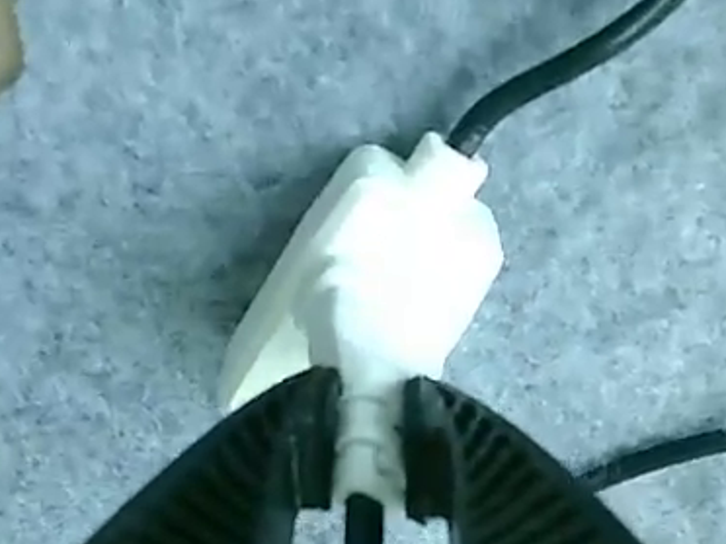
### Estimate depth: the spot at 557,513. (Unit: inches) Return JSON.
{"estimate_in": 3.8}

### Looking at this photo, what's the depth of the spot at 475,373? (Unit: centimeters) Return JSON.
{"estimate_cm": 13.9}

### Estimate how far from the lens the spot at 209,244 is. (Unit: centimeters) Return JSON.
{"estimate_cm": 13.1}

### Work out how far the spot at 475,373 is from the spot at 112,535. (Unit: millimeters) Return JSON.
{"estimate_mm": 62}

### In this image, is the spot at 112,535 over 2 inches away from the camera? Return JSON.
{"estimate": true}

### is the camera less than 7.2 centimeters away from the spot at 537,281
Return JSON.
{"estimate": false}

